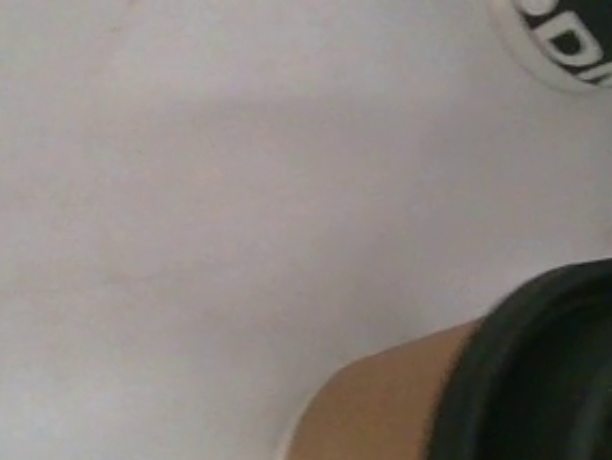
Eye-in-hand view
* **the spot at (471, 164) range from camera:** 25 cm
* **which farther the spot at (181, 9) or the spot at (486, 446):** the spot at (181, 9)
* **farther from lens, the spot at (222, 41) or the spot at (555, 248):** the spot at (555, 248)
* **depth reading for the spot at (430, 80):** 25 cm
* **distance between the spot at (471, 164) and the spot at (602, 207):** 5 cm
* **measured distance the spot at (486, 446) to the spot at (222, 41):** 14 cm
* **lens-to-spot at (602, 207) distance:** 27 cm
